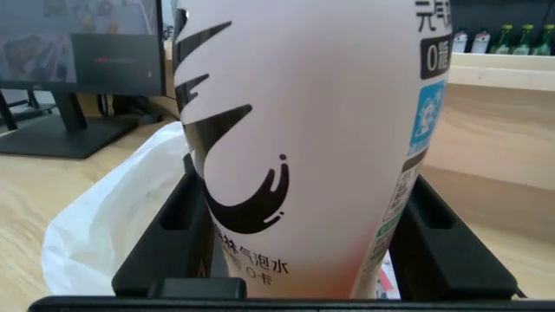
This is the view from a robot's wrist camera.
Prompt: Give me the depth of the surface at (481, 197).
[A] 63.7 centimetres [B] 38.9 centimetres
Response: B

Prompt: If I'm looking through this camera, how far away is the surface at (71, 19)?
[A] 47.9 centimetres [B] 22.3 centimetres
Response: A

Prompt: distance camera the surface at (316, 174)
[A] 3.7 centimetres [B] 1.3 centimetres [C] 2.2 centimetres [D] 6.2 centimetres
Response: D

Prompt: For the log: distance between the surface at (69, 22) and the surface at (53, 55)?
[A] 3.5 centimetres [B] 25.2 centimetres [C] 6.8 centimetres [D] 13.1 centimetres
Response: C

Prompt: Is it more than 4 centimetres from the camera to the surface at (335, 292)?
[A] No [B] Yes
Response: B

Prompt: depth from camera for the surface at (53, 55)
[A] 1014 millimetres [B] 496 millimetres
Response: B

